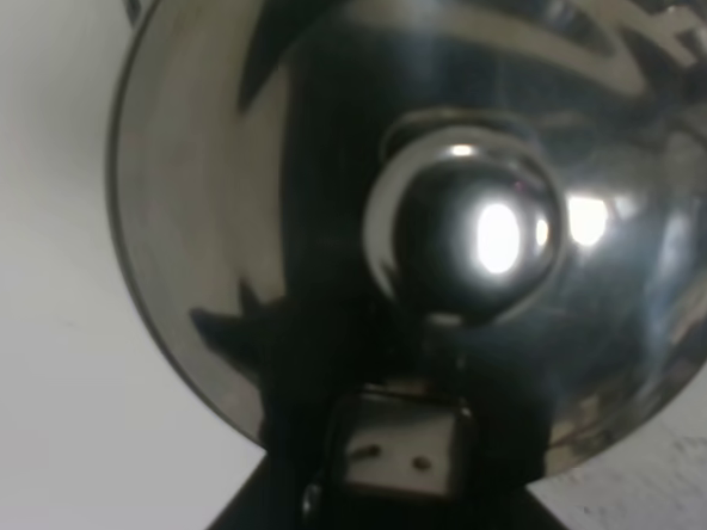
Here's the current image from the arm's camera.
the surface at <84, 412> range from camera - 29.9 cm.
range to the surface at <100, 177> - 25.0 cm.
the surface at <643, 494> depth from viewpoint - 21.2 cm.
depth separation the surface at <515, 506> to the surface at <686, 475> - 11.6 cm.
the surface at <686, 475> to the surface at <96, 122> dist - 21.1 cm.
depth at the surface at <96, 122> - 24.2 cm.
